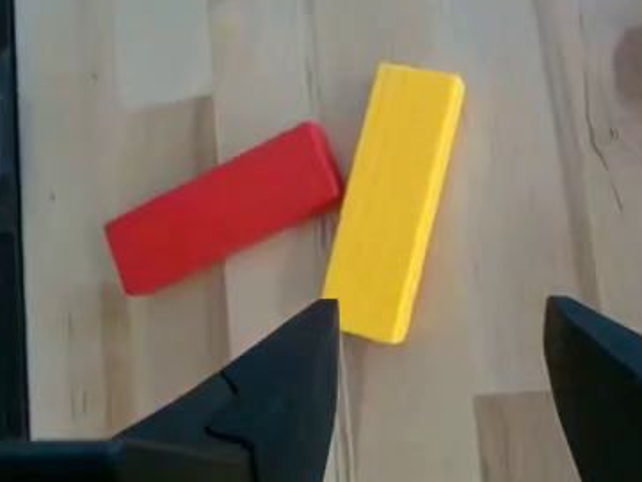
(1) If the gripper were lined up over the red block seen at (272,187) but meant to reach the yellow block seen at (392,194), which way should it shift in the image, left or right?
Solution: Right
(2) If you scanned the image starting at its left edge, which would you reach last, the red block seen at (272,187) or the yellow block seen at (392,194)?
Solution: The yellow block
